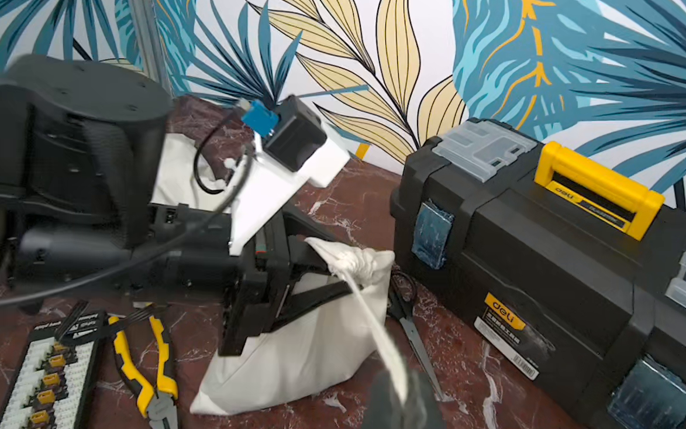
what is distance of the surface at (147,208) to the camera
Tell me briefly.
Approximately 239mm.

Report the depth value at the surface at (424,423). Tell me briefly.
78mm, roughly.

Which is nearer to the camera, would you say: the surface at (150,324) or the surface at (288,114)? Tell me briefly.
The surface at (288,114) is nearer.

